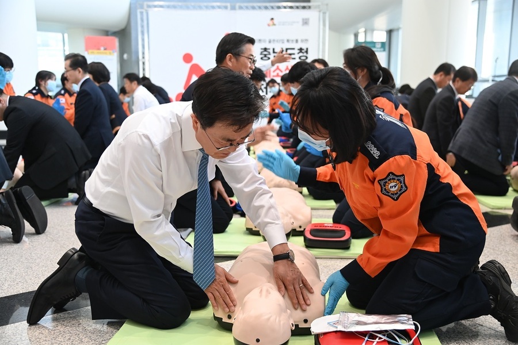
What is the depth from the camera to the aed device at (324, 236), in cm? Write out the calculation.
Edge pixels: (303, 235), (351, 237)
Actual size parallel to the image plane ≈ 28.0 cm
Size in pixels = √((351 - 303)² + (237 - 235)²) = 48 px
Focal length ≈ 480 px
Distance from the camera = focal length × actual size / size in pixels = 480 × 28.0 / 48 = 280.0 cm
